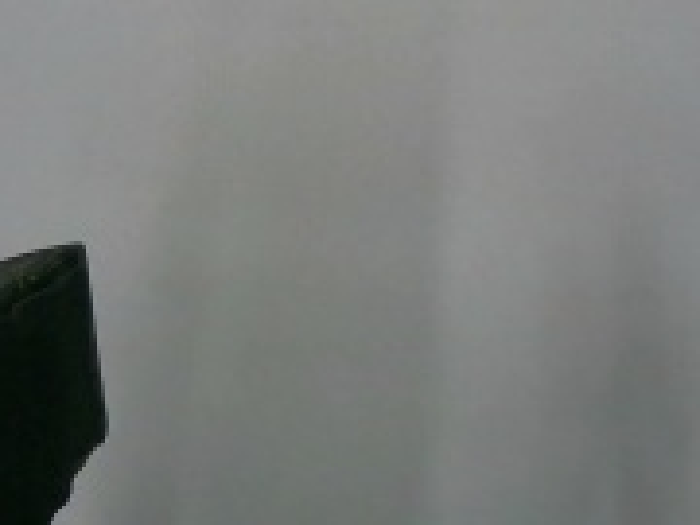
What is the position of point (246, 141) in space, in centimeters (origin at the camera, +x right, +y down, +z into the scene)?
(-2.5, -3.0, 21.3)

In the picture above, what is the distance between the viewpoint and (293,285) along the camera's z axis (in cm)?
20.1

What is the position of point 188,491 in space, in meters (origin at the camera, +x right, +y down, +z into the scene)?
(-0.036, 0.052, 0.196)

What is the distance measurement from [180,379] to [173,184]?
0.048 m

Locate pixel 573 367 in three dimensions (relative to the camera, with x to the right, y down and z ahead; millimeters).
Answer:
(49, 23, 181)

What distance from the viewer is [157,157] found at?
21.8 centimetres

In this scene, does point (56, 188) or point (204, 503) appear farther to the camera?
point (56, 188)

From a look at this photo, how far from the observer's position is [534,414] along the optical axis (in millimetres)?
181

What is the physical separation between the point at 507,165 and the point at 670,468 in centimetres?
7.6

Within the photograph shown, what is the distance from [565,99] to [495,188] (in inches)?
1.08

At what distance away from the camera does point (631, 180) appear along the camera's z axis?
187 millimetres

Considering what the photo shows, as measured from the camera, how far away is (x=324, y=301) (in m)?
0.198

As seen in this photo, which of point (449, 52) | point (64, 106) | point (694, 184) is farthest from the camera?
point (64, 106)

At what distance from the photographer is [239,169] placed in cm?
21.2

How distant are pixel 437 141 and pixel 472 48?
25 millimetres

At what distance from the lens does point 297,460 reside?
0.191 meters

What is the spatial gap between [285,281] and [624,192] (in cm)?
8.1

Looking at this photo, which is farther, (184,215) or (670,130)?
(184,215)

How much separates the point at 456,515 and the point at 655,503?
0.042 m

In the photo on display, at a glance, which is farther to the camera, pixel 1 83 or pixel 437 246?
pixel 1 83

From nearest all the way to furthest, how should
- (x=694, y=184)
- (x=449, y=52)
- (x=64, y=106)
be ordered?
1. (x=694, y=184)
2. (x=449, y=52)
3. (x=64, y=106)

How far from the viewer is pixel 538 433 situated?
0.180 metres

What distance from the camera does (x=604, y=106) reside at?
0.633ft
